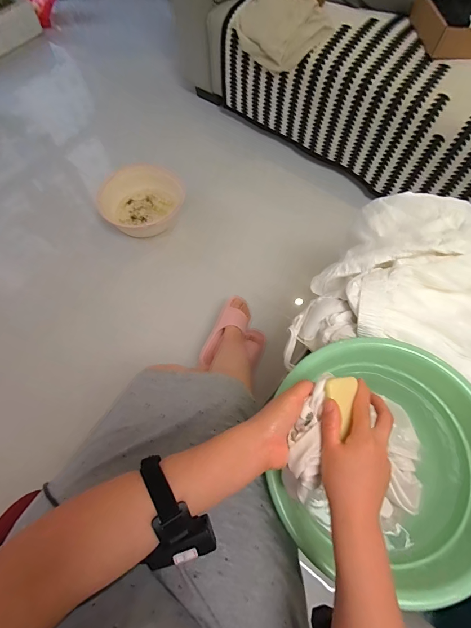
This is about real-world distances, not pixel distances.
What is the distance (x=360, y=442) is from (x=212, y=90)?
5.529 ft

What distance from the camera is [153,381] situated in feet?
2.020

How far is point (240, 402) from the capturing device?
57.0 centimetres

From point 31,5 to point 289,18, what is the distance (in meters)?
1.597

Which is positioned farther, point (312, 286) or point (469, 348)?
point (312, 286)

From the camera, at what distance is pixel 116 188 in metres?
1.385

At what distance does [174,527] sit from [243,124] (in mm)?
1599

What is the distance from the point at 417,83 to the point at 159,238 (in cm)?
102.9

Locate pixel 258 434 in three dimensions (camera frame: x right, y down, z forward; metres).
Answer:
(0.026, 0.132, 0.370)

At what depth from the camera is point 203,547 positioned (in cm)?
35.7

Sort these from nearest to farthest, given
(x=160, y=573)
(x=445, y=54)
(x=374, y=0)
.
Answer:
(x=160, y=573) < (x=445, y=54) < (x=374, y=0)

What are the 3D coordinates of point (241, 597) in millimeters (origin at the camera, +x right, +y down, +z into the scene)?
(8, 333, 394)

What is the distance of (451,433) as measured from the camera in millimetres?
557

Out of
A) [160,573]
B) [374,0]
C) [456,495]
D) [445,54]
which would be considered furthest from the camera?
[374,0]

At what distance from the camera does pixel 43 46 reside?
6.315 feet

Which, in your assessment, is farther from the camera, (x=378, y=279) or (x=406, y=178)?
(x=406, y=178)

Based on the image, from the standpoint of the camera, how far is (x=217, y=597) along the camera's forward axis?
0.392 meters

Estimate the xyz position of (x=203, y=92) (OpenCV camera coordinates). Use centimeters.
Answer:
(-15.3, -106.3, 161.2)

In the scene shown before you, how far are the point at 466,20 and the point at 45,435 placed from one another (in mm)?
2226

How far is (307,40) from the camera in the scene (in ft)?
3.850

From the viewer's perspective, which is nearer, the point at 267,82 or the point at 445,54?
the point at 445,54

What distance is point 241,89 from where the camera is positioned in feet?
4.654

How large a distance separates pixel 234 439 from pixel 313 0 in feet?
4.863
